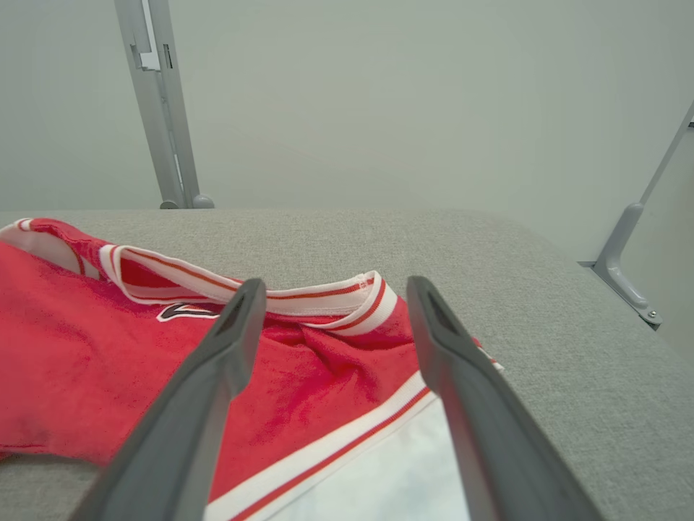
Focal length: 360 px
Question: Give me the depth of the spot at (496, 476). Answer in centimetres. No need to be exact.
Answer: Roughly 6 cm.

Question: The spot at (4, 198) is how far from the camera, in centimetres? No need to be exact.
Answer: Approximately 59 cm.

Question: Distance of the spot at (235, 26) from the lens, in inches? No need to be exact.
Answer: I'd say 20 in.

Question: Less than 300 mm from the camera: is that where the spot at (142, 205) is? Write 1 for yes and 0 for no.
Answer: 0

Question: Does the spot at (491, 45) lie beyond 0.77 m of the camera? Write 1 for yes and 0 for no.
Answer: 0

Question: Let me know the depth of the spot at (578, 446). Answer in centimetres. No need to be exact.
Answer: 20 cm or so.

